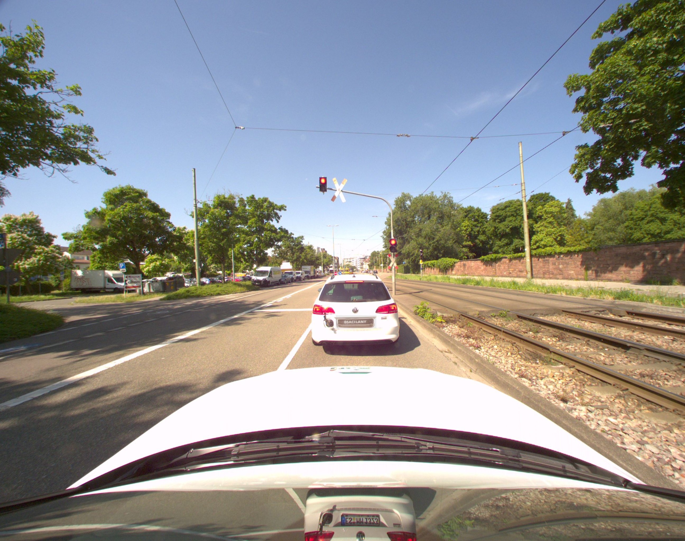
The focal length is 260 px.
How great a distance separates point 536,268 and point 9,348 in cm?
2710

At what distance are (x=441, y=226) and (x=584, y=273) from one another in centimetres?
3795

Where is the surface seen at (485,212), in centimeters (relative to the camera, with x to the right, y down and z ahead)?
(4166, -1675, 7709)

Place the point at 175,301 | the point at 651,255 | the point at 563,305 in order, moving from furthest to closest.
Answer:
the point at 175,301 → the point at 651,255 → the point at 563,305

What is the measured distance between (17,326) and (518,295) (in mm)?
18201

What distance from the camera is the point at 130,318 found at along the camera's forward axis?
1041 cm

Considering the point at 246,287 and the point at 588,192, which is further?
the point at 246,287

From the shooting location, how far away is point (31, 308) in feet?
33.0

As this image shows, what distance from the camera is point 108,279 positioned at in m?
34.7

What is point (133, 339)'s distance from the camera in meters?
6.15

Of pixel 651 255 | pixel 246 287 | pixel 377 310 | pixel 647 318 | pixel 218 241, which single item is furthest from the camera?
pixel 246 287

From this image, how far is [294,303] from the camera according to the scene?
12380 millimetres

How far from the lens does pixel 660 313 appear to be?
703cm

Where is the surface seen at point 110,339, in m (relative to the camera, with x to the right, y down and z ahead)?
(-5.94, 1.74, 6.44)

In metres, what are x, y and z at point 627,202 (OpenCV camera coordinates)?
(64.80, -15.12, 59.27)

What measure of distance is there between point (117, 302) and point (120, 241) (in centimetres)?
577

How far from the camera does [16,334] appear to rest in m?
7.66

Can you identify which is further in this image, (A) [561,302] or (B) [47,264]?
(B) [47,264]

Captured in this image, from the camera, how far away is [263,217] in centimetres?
3424

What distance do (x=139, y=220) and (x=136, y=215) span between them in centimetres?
55

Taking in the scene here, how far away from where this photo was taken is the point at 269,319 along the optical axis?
809 cm

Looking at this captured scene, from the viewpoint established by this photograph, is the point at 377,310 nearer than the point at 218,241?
Yes

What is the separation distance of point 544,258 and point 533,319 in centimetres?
1605
